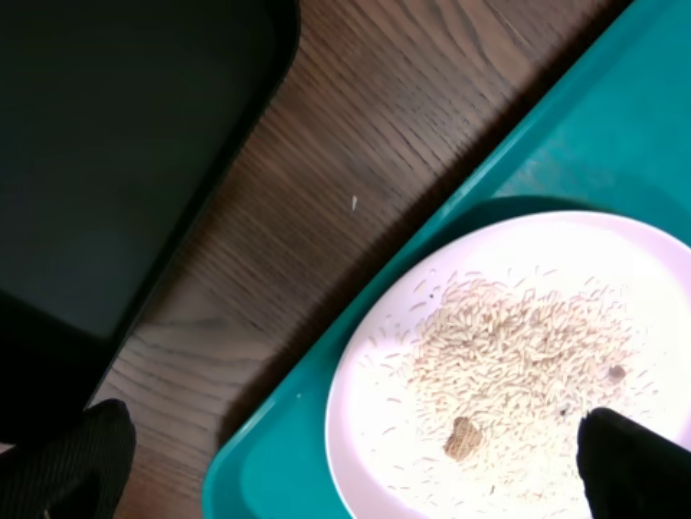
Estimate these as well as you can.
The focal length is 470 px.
Question: If this photo were cropped to just its left half, would most of the black tray at (79, 105) survive the crop?
Answer: yes

Question: To slide the bowl at (595, 245) away from the centre of the photo, which side of it should you push on, left or right?
Answer: left

